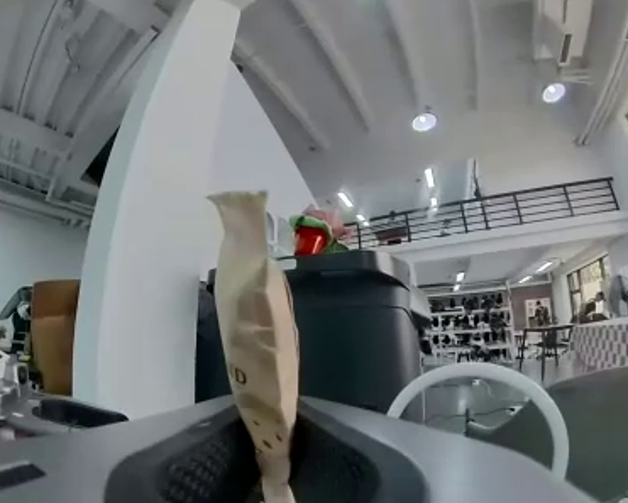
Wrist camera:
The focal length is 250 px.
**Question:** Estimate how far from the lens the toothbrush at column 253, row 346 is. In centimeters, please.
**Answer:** 7 cm

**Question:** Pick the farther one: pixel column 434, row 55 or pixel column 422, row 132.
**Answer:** pixel column 422, row 132

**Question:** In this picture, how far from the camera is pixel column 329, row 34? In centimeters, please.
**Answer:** 383 cm

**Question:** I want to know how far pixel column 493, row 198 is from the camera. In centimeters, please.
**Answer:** 490 cm

